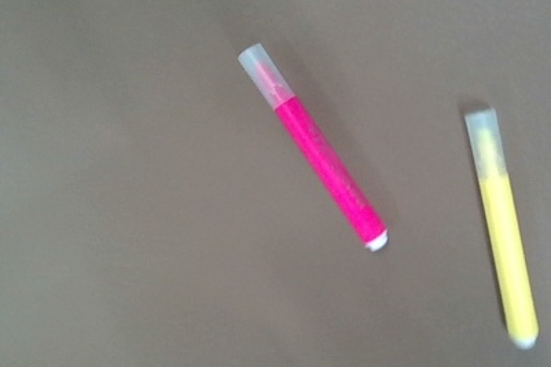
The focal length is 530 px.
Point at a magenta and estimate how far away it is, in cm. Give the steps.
Position in the image: (315, 149)
Edge pixels: (248, 49), (382, 247)
Size in the image = sqrt((382 - 248)^2 + (247 - 49)^2) = 239 px
True size ≈ 13.4 cm
Depth = focal length * true size / size in the image = 530 * 13.4 / 239 = 29.7 cm
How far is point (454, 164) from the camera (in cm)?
28.7
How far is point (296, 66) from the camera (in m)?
0.295
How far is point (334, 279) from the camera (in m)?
0.320
